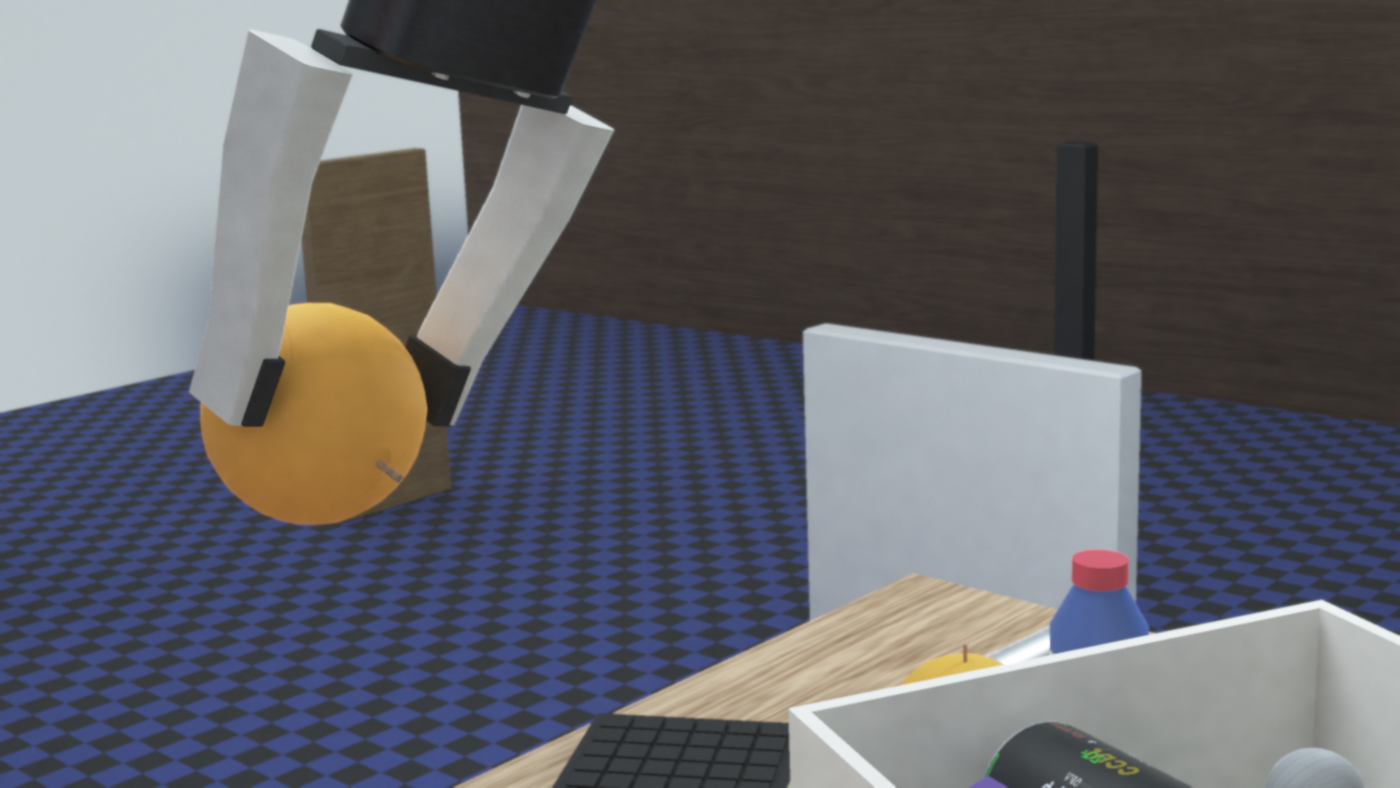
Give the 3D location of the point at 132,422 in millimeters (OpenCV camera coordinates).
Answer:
(-1531, 77, 4737)

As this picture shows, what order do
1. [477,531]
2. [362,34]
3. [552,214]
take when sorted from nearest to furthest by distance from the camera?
1. [362,34]
2. [552,214]
3. [477,531]

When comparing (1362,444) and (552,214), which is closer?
(552,214)

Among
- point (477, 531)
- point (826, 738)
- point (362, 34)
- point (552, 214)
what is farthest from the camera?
point (477, 531)

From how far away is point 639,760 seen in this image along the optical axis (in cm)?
98.4

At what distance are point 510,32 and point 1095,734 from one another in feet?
1.674

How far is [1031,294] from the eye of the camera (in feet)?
15.804

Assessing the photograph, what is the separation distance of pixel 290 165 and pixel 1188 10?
4.204m

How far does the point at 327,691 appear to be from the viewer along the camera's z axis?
9.580ft

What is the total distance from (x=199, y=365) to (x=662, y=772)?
1.720 ft

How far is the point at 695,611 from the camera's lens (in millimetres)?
3213

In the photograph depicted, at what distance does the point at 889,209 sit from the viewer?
16.604ft

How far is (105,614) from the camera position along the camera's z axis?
3.314 meters

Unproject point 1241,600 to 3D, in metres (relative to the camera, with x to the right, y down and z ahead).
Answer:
(0.976, 0.372, 3.163)

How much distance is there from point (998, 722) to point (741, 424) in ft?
11.961

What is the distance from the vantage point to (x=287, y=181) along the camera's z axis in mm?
472

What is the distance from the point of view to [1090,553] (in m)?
0.959

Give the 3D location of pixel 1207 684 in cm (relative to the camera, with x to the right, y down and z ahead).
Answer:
(25.3, 14.5, 87.5)

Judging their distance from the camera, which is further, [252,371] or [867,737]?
[867,737]

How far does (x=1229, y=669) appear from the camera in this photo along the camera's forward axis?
878 millimetres

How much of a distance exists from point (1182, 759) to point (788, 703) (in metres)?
0.283

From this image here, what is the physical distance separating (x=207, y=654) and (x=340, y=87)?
2.795 m
